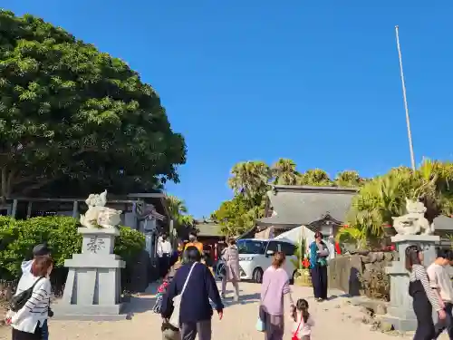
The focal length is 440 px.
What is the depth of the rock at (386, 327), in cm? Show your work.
Edges: (379, 326), (393, 326)
Real size ≈ 31.3 cm
Size in pixels = 393 - 379 = 14 px
Distance from the camera = focal length · real size / size in pixels = 440 · 31.3 / 14 = 983.7 cm
